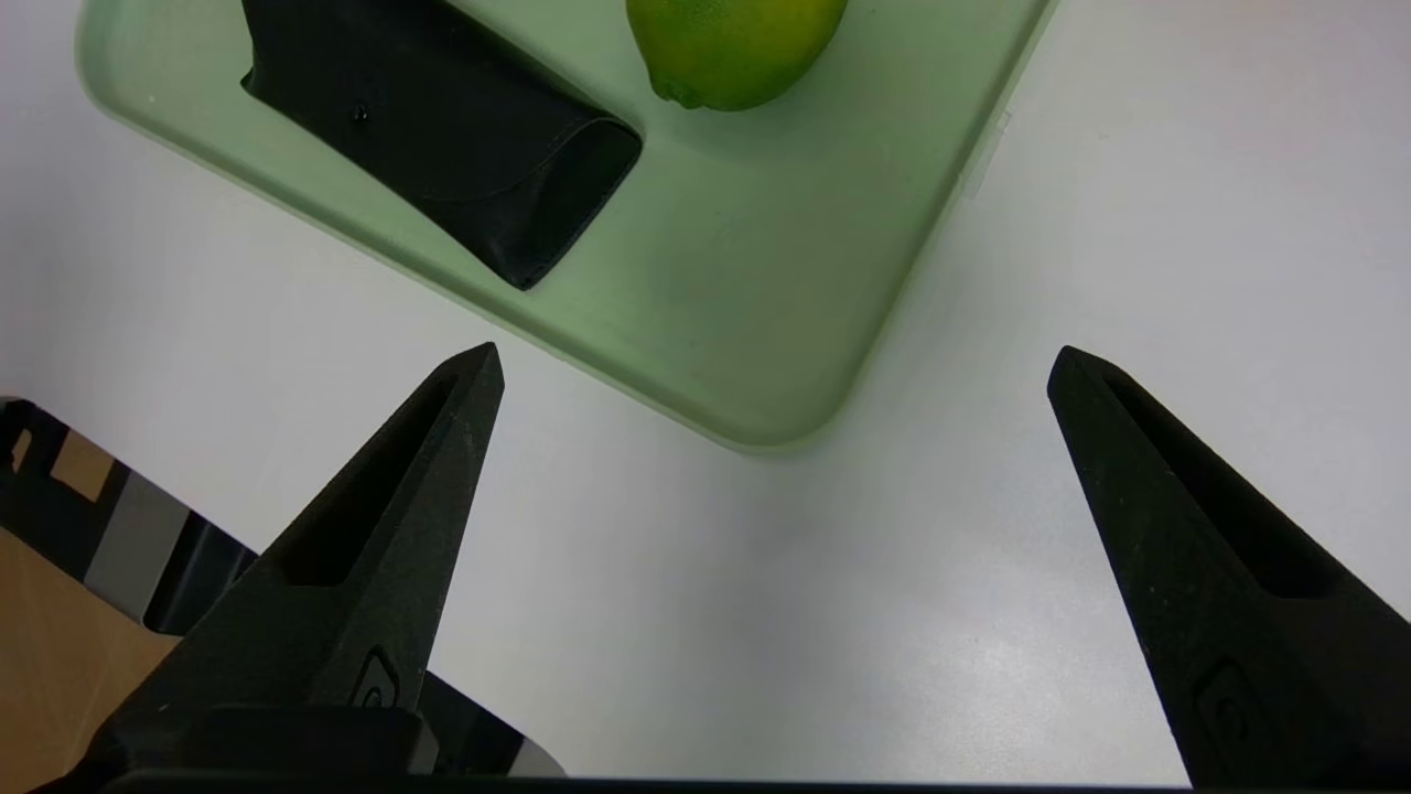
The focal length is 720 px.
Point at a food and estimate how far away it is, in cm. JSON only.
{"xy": [732, 51], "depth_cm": 20.7}
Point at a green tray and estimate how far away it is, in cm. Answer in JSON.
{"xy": [718, 296], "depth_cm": 25.8}
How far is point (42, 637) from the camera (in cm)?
134.9
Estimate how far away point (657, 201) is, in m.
0.263
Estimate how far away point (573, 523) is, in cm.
27.2
